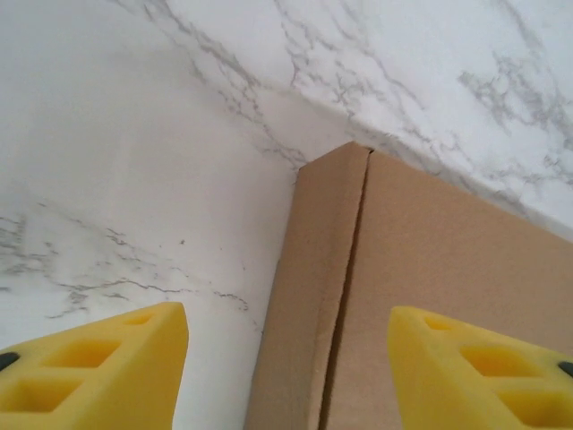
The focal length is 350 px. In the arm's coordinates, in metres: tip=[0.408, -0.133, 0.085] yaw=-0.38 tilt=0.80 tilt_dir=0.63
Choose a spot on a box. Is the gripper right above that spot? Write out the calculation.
Box: pixel (382, 236)
Going straight down, the gripper lands at: (211, 297)
Error right in the picture ≈ 0.056 m
Error up in the picture ≈ 0.028 m
Picture right, in the arm's axes = (cos(yaw), sin(yaw)) = (cos(-0.38), sin(-0.38)) = (0.929, -0.371)
Picture up, in the arm's axes = (-sin(yaw), cos(yaw)) = (0.371, 0.929)
Move = error right × picture right + error up × picture up = 0.056 × (0.929, -0.371) + 0.028 × (0.371, 0.929) = (0.062, 0.005) m
Goal = tip + move = (0.408, -0.133) + (0.062, 0.005) = (0.470, -0.128) m
Distance to move = √(0.062² + 0.005²) = 0.062 m
Lined up (within 0.02 m)? 0.062 ≥ 0.02, so no
